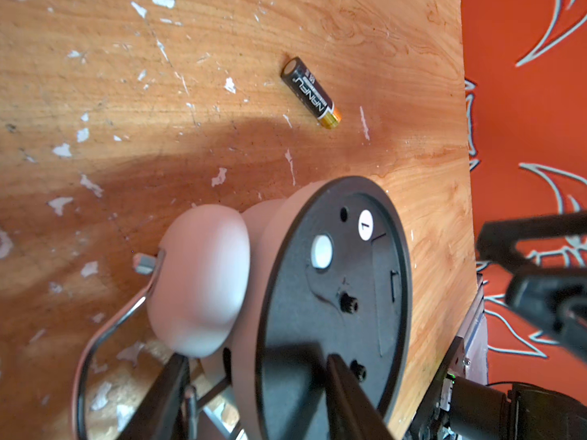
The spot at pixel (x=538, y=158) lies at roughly 52 cm from the camera.
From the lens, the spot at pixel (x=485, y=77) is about 54 cm away.
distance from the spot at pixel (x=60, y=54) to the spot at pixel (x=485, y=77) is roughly 66 cm
